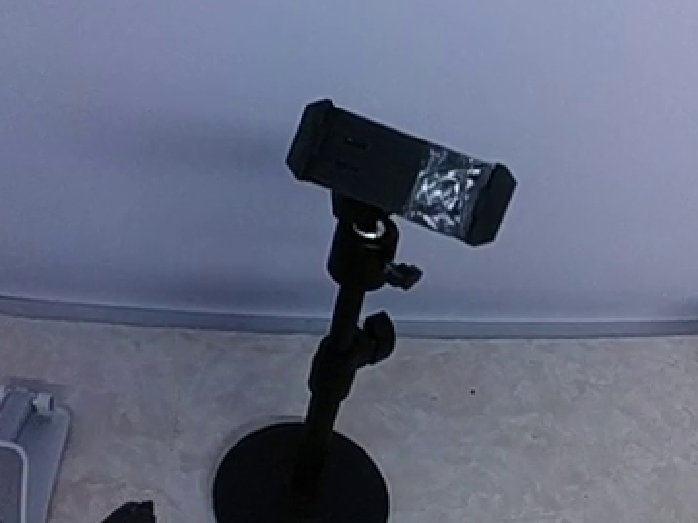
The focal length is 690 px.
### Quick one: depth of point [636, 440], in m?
0.504

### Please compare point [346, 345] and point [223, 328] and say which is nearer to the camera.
point [346, 345]

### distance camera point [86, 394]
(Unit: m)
0.461

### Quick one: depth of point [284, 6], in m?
0.398

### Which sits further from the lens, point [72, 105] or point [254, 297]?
point [254, 297]

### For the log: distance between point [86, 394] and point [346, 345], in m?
0.233

